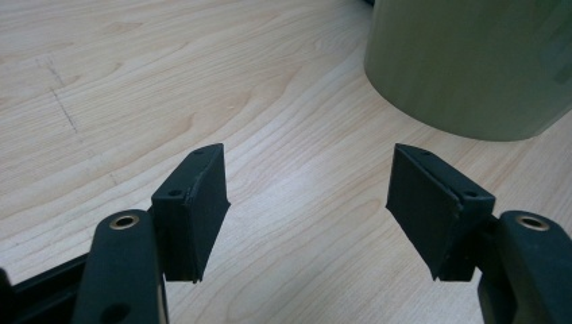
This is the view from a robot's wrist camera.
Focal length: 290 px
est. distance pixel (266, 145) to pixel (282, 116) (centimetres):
3.2
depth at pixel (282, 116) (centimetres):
21.6
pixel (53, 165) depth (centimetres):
17.5
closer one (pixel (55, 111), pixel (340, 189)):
pixel (340, 189)
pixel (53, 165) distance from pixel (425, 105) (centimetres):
24.9
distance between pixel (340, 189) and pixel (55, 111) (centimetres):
20.4
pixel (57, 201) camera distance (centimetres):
15.9
